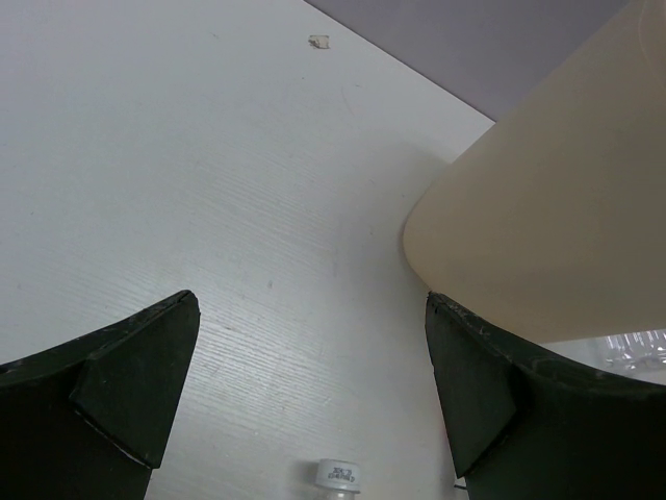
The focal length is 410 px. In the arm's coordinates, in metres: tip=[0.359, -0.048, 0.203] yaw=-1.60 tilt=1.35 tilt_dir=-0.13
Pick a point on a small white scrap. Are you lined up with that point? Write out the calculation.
Small white scrap: at (317, 41)
Going straight down, the gripper lands at: (212, 374)
Gap right in the picture ≈ 0.069 m
Gap up in the picture ≈ 0.380 m
Picture right, in the arm's axes = (cos(yaw), sin(yaw)) = (cos(-1.60), sin(-1.60)) = (-0.029, -1.000)
Picture up, in the arm's axes = (-sin(yaw), cos(yaw)) = (1.000, -0.029)
Move = gap right × picture right + gap up × picture up = 0.069 × (-0.029, -1.000) + 0.380 × (1.000, -0.029) = (0.378, -0.080) m
New position = tip + move = (0.359, -0.048) + (0.378, -0.080) = (0.737, -0.128) m
Length of the move = √(0.378² + (-0.080)²) = 0.386 m
Lined up (within 0.02 m)? 0.386 ≥ 0.02, so no
